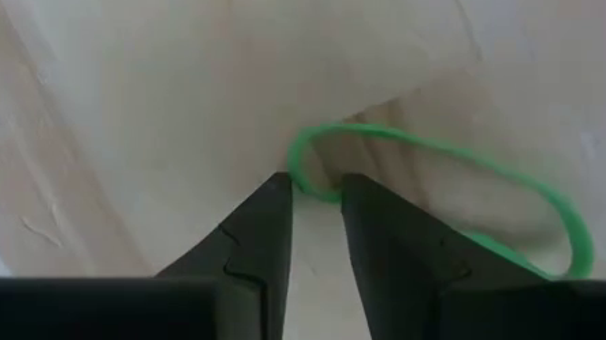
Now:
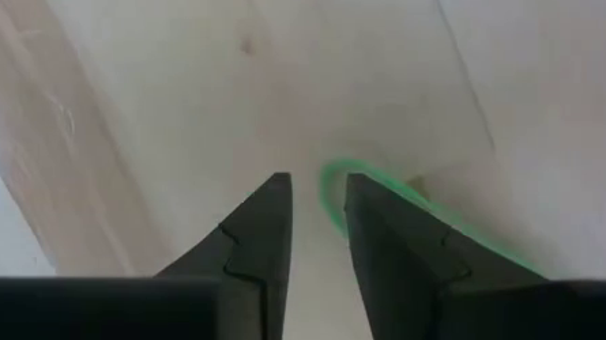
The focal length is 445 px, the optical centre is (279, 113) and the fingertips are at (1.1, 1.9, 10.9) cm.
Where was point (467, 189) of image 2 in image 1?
[447, 113]
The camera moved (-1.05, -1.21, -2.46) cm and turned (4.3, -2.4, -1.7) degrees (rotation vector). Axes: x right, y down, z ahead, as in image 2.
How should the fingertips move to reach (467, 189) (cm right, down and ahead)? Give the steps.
Match in image 1: (447, 113)
Lens distortion: small
With the camera's turn undone = (447, 113) rotated by (-4.3, 2.4, 1.7) degrees = (469, 152)
Disparity in y = 152 - 189 = -37 px
Pixels from centre = 152 - 113 = 39 px
Depth = (focal length * move down - pixels from centre * move ahead) / disparity = (445 * (-1.21) - 39 * (-2.46)) / (-37) = (-538.45 - (-95.94)) / (-37) = -442.51 / (-37) = 12.0 cm
Right of the camera = (x - centre x) * depth / focal length = (467 - 279) * 12.0 / 445 = 5.1 cm
Down from the camera = (y - centre y) * depth / focal length = (189 - 113) * 12.0 / 445 = 2.0 cm
From the fingertips = (right, down, depth) - fingertips = (5.1, 2.0, 12.0) - (1.1, 1.9, 10.9) = (4.0, 0.1, 1.1) cm
Would closing now pinch that exact spot? maybe
